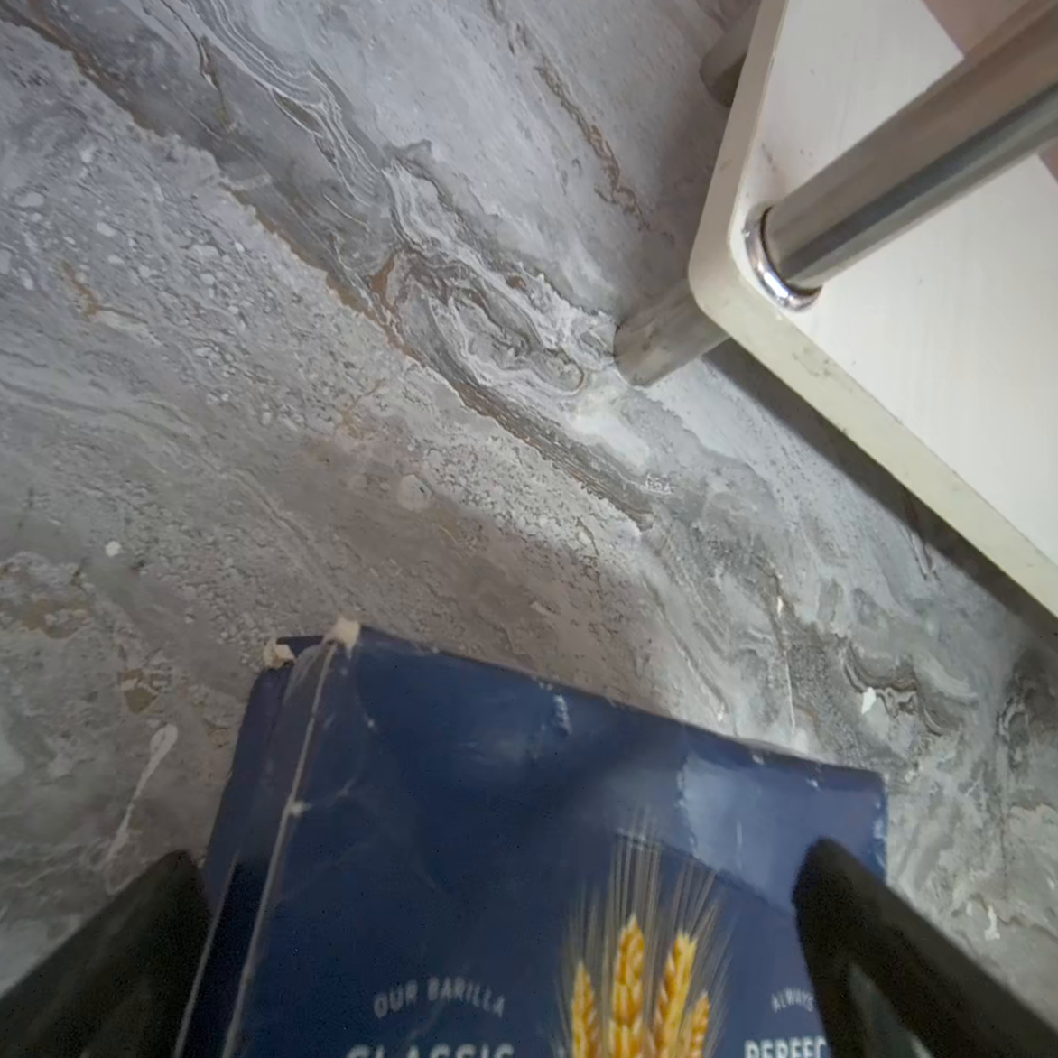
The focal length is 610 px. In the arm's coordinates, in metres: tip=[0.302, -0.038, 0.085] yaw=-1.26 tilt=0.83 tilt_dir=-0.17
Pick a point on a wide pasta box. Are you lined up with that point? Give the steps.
Wide pasta box: pixel (500, 871)
Going straight down, the gripper lands at: (476, 875)
Error right in the image ≈ 0.005 m
Error up in the image ≈ -0.001 m
Image right, in the arm's axes = (cos(yaw), sin(yaw)) = (cos(-1.26), sin(-1.26)) = (0.306, -0.952)
Image up, in the arm's axes = (-sin(yaw), cos(yaw)) = (0.952, 0.306)
Move = error right × image right + error up × image up = 0.005 × (0.306, -0.952) + (-0.001) × (0.952, 0.306) = (0.001, -0.005) m
Target = tip + move = (0.302, -0.038) + (0.001, -0.005) = (0.303, -0.043) m
Distance to move = √(0.001² + (-0.005)²) = 0.005 m
Lined up (within 0.02 m)? 0.005 < 0.02, so yes
